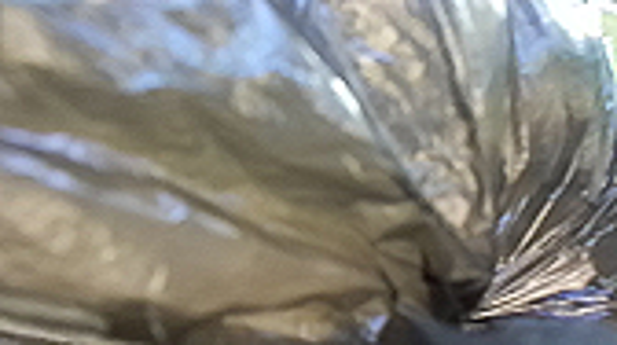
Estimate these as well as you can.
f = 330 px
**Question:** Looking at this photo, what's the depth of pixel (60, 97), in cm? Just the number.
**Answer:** 11.6

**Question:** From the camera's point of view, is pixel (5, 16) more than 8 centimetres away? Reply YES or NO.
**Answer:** YES

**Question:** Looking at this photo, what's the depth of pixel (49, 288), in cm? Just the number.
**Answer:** 11.7

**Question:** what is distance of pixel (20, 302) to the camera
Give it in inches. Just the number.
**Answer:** 4.5

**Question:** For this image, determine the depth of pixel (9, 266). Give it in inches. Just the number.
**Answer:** 4.4

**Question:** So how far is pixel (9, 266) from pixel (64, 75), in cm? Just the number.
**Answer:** 6.7

